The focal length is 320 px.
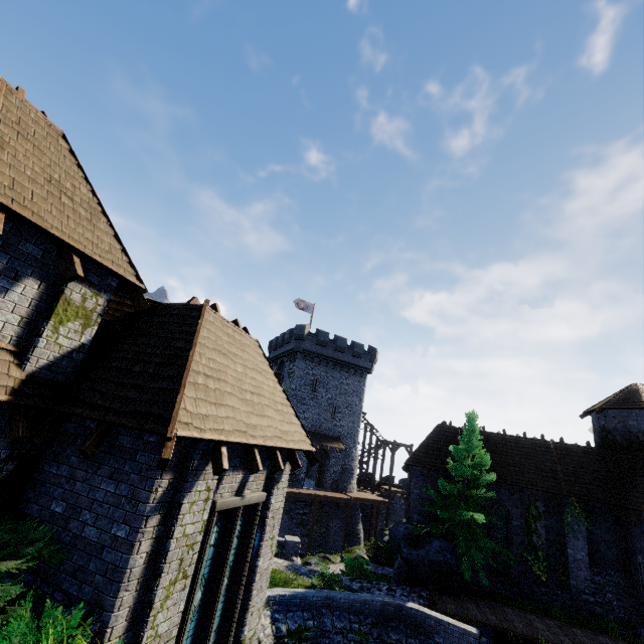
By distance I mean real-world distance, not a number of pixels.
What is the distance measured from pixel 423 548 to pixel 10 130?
75.9ft

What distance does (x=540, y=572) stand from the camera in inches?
738

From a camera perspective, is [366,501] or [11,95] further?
[366,501]

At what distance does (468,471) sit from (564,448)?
336 inches

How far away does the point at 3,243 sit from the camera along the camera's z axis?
229 inches

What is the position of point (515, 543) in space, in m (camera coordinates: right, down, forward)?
(11.85, 13.58, 19.70)

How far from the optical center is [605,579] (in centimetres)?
1788

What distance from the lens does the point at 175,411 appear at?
18.0ft

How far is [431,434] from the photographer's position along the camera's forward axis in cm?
2433

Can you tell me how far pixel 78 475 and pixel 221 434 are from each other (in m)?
2.65

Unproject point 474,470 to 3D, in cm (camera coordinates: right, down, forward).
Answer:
(931, 906, 1966)

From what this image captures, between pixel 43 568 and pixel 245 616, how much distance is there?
506 cm

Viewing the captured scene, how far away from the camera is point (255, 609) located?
28.0ft

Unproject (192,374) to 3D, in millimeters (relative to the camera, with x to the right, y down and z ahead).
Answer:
(-2626, 1073, 6539)

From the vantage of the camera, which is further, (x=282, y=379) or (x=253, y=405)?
(x=282, y=379)

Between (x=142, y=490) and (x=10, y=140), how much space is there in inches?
278

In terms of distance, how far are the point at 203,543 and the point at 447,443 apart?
20843 mm

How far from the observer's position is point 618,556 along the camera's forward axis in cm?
1816

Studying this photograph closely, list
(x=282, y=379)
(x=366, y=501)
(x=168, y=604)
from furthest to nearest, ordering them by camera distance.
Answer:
1. (x=282, y=379)
2. (x=366, y=501)
3. (x=168, y=604)

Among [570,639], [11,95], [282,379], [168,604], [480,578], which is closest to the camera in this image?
[168,604]

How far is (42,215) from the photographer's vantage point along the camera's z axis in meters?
6.06

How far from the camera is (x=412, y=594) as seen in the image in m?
16.1

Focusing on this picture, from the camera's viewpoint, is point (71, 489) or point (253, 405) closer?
point (71, 489)
